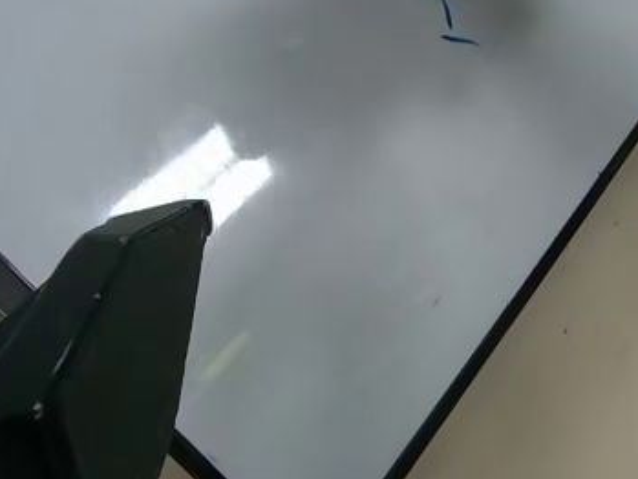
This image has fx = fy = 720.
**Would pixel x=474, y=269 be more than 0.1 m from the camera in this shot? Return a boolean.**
true

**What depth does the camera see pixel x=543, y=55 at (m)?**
0.251 m

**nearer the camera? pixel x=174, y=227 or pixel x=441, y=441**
pixel x=174, y=227

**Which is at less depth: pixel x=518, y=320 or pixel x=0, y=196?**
pixel x=0, y=196

